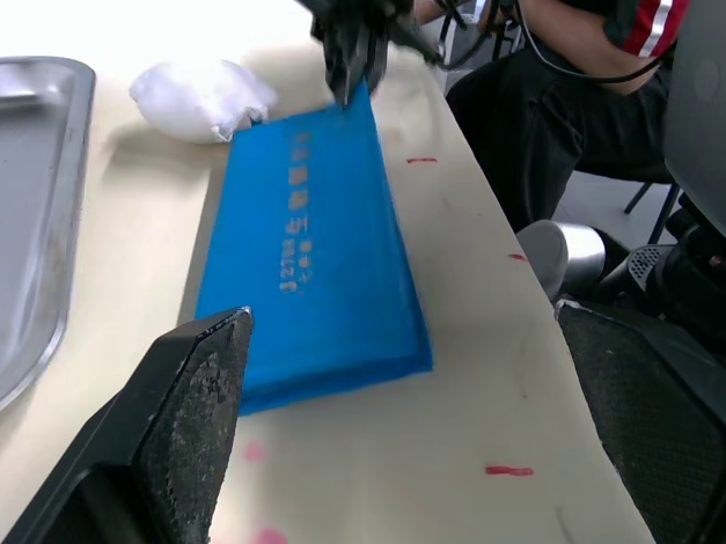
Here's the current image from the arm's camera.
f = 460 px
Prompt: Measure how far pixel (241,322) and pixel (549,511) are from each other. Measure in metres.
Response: Roughly 0.13m.

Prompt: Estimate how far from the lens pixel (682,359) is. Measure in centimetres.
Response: Close to 7cm.

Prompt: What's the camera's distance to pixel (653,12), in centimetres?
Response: Close to 67cm.

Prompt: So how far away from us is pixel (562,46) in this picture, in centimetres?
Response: Roughly 78cm.

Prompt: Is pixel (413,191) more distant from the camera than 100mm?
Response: yes

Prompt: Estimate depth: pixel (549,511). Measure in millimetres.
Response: That's 154mm.

